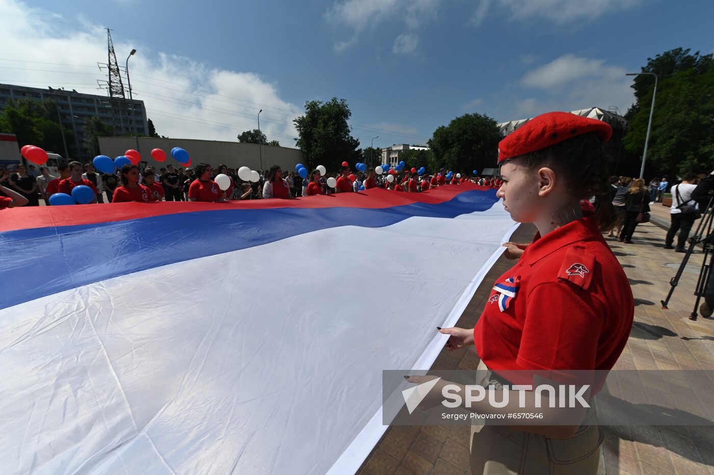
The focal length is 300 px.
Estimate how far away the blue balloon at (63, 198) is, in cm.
445.7
